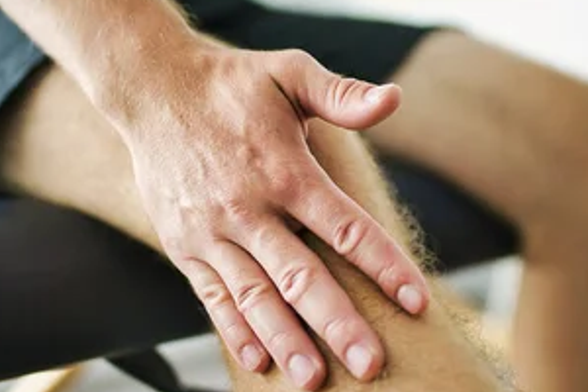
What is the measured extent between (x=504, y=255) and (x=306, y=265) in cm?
34

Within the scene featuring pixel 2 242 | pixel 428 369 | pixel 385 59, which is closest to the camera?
pixel 428 369

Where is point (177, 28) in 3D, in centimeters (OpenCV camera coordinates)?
(-5, -8, 50)

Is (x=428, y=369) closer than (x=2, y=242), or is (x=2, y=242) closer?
(x=428, y=369)

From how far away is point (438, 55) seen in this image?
0.74 meters

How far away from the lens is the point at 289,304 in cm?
45

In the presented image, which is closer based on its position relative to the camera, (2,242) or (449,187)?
(2,242)

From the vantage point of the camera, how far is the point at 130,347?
0.57 meters

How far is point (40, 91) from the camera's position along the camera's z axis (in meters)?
0.58

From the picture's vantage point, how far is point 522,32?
8.79 feet

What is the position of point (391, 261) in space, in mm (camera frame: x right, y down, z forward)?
(41, 28, 443)

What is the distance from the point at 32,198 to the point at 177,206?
14 cm

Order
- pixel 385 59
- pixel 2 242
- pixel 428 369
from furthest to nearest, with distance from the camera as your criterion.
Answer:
1. pixel 385 59
2. pixel 2 242
3. pixel 428 369

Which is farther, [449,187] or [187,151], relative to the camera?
[449,187]

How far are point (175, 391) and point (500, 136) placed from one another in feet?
0.90

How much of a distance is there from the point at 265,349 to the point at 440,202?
30 centimetres

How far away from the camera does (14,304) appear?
0.52m

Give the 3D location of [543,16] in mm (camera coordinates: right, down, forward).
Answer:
(629, -452, 2632)

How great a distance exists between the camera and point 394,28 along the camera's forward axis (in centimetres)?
75

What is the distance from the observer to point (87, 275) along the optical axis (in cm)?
54

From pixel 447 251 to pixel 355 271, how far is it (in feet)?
0.87

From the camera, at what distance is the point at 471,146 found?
0.72 meters

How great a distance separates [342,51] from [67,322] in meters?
0.28
